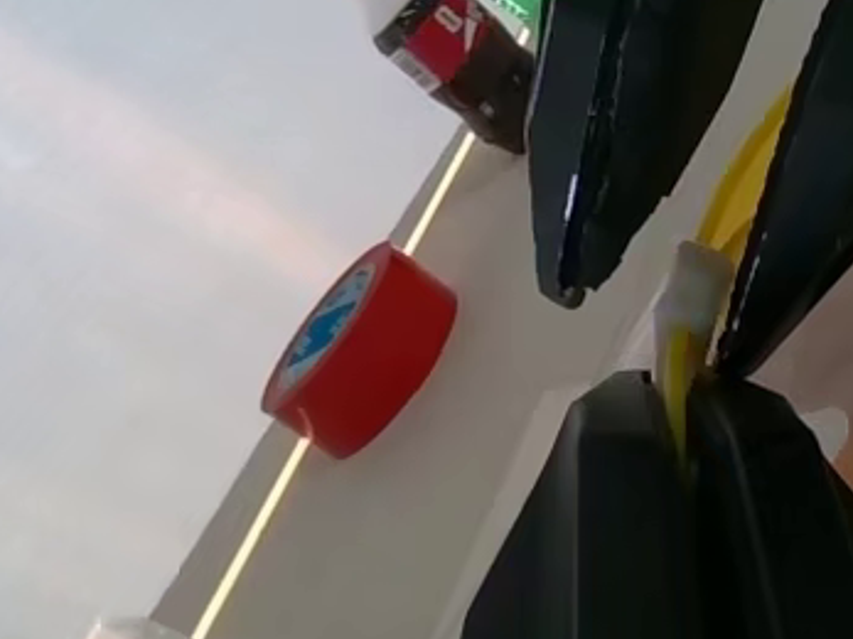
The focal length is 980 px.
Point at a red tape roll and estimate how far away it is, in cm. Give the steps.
Position in the image: (367, 347)
Edges: (304, 433), (423, 270)
Apparent size = √((423 - 304)² + (433 - 270)²) = 202 px
Physical size ≈ 10.2 cm
Depth = focal length × physical size / apparent size = 980 × 10.2 / 202 = 49.5 cm
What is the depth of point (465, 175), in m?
0.703
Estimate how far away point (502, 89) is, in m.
0.600
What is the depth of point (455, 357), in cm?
47.2
